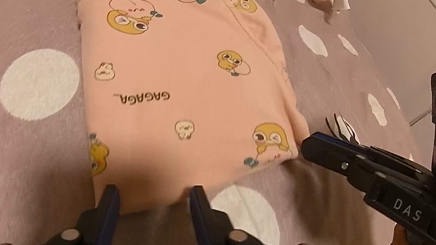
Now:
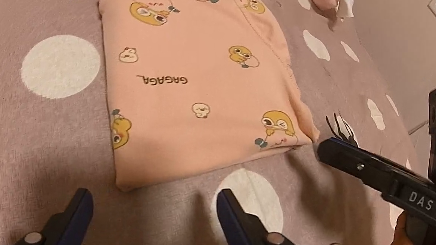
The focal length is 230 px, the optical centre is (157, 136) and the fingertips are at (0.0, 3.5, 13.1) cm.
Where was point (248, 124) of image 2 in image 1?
[237, 141]
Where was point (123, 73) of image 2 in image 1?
[99, 92]
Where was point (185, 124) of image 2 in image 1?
[167, 147]
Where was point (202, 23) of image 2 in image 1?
[187, 27]
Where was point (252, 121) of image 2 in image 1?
[243, 137]
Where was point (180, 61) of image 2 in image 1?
[162, 74]
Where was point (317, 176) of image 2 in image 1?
[316, 187]
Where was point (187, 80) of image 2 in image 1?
[169, 95]
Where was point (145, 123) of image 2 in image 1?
[123, 148]
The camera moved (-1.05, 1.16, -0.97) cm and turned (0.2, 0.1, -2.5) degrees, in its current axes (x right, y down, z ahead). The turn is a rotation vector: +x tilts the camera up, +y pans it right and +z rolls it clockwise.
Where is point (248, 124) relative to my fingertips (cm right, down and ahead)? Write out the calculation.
Same point in image 1: (237, 141)
Lens distortion: too large to triangulate
Depth ≈ 15.2 cm
Right of the camera ≈ 6.4 cm
Down from the camera ≈ -0.8 cm
From the fingertips = (right, down, depth) - fingertips = (6.4, -0.8, 15.2) - (0.0, 3.5, 13.1) = (6.4, -4.3, 2.1) cm
Between the fingers? no
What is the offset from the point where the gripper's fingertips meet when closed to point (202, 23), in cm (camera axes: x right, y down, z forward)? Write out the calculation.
Same point in image 1: (187, 27)
Lens distortion: too large to triangulate
Depth ≈ 17.6 cm
Right of the camera ≈ 3.9 cm
Down from the camera ≈ -9.5 cm
From the fingertips = (right, down, depth) - fingertips = (3.9, -9.5, 17.6) - (0.0, 3.5, 13.1) = (3.9, -13.0, 4.5) cm
Between the fingers? no
